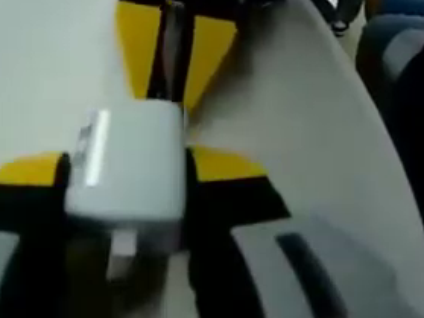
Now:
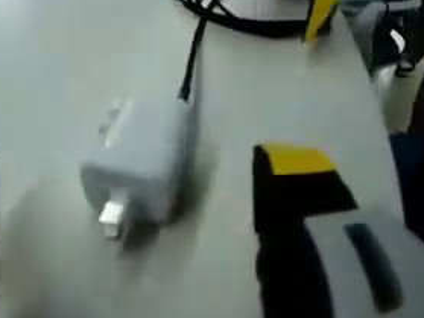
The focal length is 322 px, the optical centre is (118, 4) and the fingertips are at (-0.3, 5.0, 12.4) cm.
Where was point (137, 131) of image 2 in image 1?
[124, 155]
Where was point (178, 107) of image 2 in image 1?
[164, 111]
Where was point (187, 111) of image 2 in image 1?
[177, 113]
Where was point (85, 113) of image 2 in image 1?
[33, 114]
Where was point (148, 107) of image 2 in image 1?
[127, 121]
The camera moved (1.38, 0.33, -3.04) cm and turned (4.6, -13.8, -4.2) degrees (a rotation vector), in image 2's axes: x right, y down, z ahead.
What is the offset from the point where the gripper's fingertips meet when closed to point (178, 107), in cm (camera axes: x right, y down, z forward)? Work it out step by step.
In image 1: (164, 111)
Lens distortion: small
Without the rotation = (164, 111) rotated by (-4.6, 13.8, 4.2) degrees = (240, 155)
Disparity in x = 240 - 178 = 62 px
Pixels from centre = 240 - 118 = 122 px
Depth = (focal length * move right - pixels from centre * move ahead) / disparity = (322 * 1.38 - 122 * (-3.04)) / 62 = (444.36 - (-370.88)) / 62 = 815.24 / 62 = 13.1 cm
Right of the camera ≈ 2.6 cm
Down from the camera ≈ 4.4 cm
From the fingertips = (right, down, depth) - fingertips = (2.6, 4.4, 13.1) - (-0.3, 5.0, 12.4) = (2.9, -0.6, 0.7) cm
If I closed now, would that point be between the fingertips? maybe
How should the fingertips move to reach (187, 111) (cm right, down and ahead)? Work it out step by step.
In image 1: (177, 113)
Lens distortion: small
Without the rotation = (177, 113) rotated by (-4.6, 13.8, 4.2) degrees = (256, 160)
Disparity in x = 256 - 187 = 69 px
Pixels from centre = 256 - 118 = 138 px
Depth = (focal length * move right - pixels from centre * move ahead) / disparity = (322 * 1.38 - 138 * (-3.04)) / 69 = (444.36 - (-419.52)) / 69 = 863.88 / 69 = 12.5 cm
Right of the camera ≈ 2.9 cm
Down from the camera ≈ 4.4 cm
From the fingertips = (right, down, depth) - fingertips = (2.9, 4.4, 12.5) - (-0.3, 5.0, 12.4) = (3.2, -0.6, 0.1) cm
If I closed now, would that point be between the fingertips? maybe
